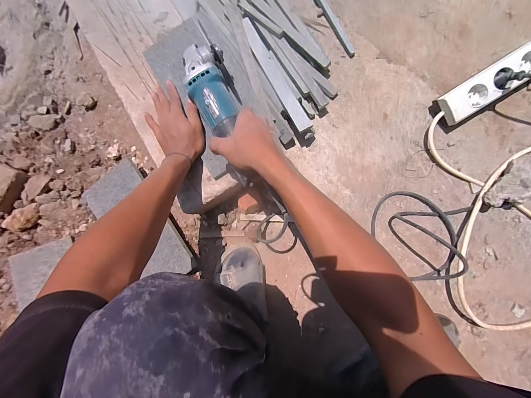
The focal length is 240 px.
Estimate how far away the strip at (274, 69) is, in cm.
51.7
